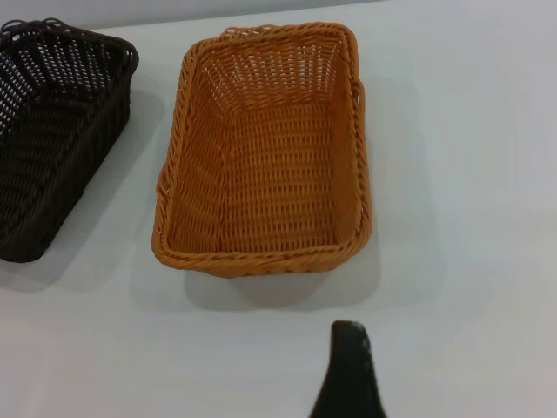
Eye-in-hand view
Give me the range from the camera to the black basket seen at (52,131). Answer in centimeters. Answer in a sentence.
I'd say 68.8 cm.
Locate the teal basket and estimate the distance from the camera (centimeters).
I don't see the teal basket anywhere in the frame.
